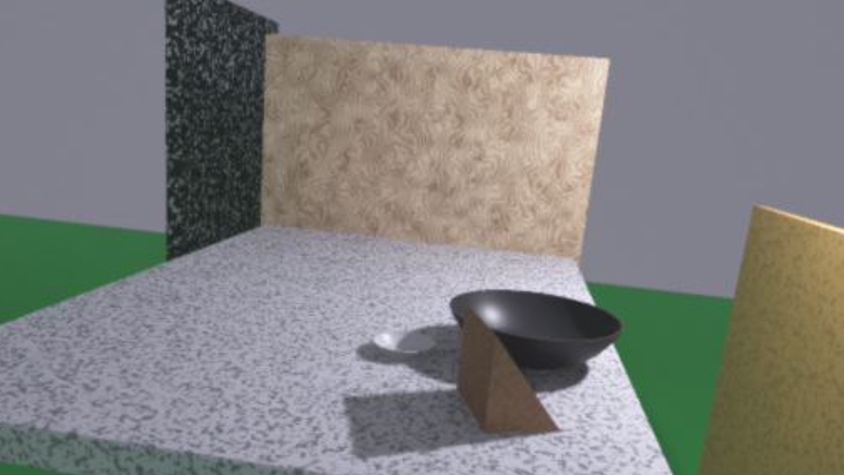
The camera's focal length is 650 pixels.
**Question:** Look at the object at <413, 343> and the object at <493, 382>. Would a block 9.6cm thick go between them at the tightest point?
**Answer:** No

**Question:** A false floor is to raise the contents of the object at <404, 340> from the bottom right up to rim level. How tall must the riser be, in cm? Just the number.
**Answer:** 1.0

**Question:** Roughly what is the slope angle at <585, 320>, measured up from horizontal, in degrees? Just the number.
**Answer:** 55

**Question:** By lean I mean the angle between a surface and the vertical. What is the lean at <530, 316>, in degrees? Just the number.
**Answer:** 44

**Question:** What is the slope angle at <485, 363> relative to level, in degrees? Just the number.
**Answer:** 89

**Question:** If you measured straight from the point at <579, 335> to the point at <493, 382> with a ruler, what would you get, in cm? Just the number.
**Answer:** 23.8

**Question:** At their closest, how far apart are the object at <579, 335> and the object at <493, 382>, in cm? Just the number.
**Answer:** 2.2

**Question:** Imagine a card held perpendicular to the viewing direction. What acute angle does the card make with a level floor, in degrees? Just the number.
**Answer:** 80

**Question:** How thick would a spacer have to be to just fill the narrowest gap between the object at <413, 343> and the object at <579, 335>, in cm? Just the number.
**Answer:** 2.8

